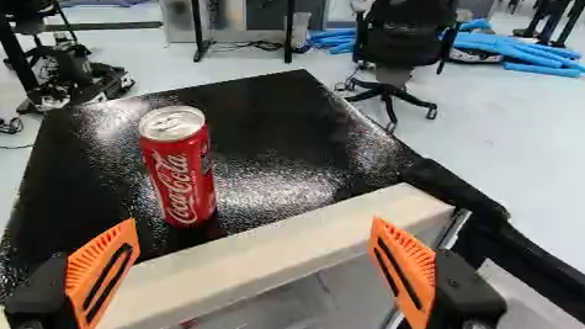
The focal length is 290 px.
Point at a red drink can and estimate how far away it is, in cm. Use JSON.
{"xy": [175, 171], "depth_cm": 24.2}
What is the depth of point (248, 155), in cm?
37.6
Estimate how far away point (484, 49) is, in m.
2.64
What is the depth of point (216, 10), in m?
3.03
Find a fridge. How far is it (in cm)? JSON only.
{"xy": [264, 131], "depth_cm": 41.8}
